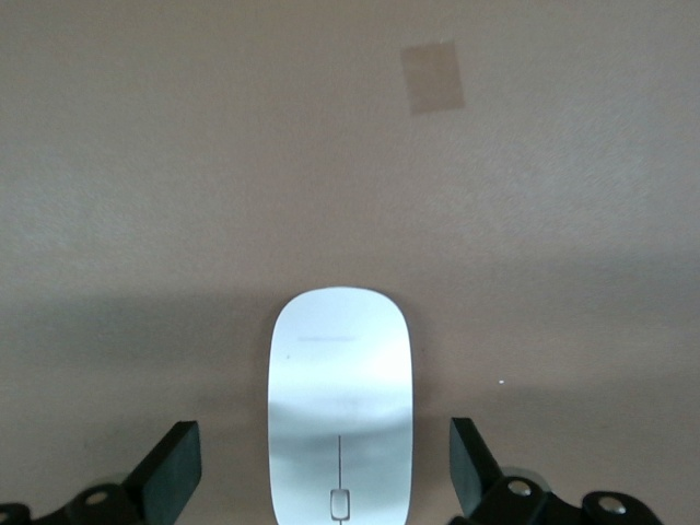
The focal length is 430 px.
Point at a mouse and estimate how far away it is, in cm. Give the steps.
Pixel: (341, 372)
Edge pixels: (268, 405), (412, 405)
Apparent span = 412 - 268 = 144 px
Real span ≈ 5.9 cm
Distance from the camera = focal length × real span / apparent span = 430 × 5.9 / 144 = 17.6 cm
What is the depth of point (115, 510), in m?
0.099
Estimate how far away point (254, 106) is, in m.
0.184
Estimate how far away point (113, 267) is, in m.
0.187
